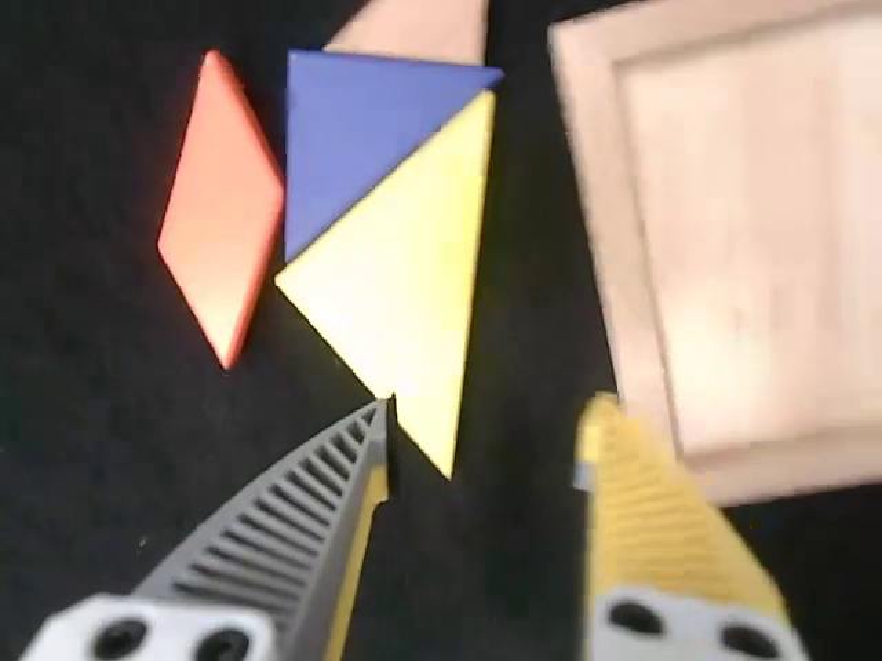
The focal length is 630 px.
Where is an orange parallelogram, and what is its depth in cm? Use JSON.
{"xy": [222, 227], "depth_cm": 15.1}
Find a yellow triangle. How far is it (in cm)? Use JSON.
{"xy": [407, 295], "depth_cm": 15.4}
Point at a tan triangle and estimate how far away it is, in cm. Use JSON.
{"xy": [421, 28], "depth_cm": 13.5}
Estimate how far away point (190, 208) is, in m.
0.15
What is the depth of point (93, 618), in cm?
7.0
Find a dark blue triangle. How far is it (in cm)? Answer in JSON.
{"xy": [352, 138], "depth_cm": 14.3}
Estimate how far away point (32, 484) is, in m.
0.18
